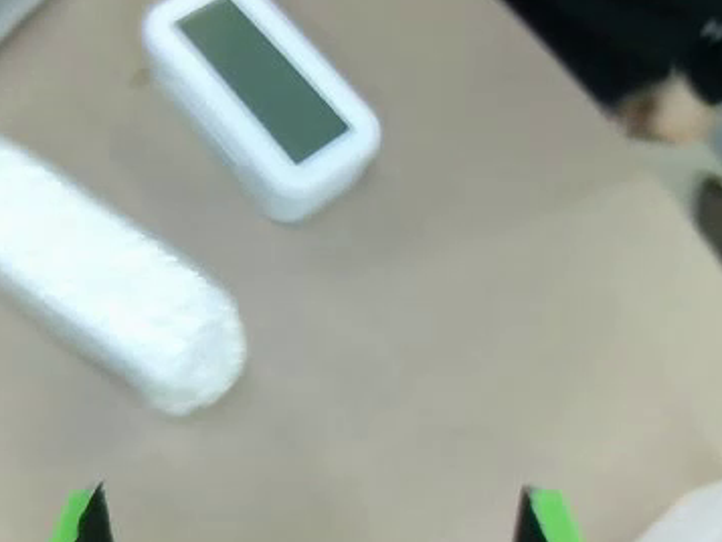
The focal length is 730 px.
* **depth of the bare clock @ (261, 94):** 37.7 cm.
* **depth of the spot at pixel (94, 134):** 39.8 cm.
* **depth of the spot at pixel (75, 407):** 35.4 cm.
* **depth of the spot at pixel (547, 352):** 42.3 cm.
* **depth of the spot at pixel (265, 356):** 38.5 cm.
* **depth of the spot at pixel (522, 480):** 39.8 cm.
